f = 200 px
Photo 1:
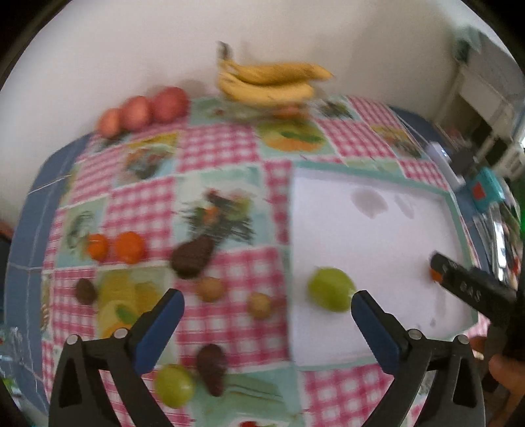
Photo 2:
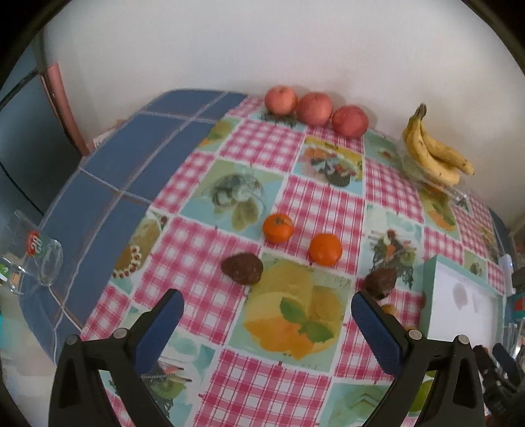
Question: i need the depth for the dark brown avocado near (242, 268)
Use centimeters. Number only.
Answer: 19.8

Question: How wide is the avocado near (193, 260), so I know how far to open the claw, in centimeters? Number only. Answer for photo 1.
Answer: 3.4

